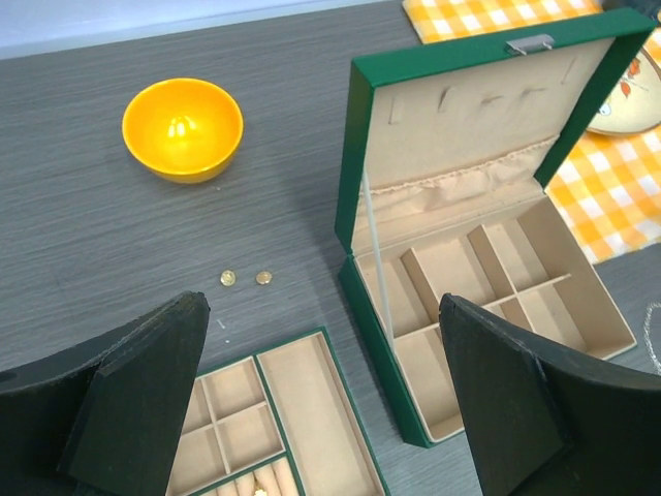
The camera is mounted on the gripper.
Q: how far away is the spot at (384, 451) from the camera in this shot
(in centimetres) Leave out the unit.
A: 36.3
Q: How long would a straight line from the spot at (23, 239) to the spot at (505, 414) be, in centimetres? Leave out the unit.
A: 44.4
Q: does the spot at (167, 137) sit closer to the lens than the spot at (539, 374) does
A: No
Q: Which would the camera see as farther away: the spot at (505, 414) or the spot at (231, 243)?
A: spot at (231, 243)
Q: How far apart are the spot at (543, 474) and the spot at (231, 243) in real space, point to point, in centimetres? Leave out the unit.
A: 36.5
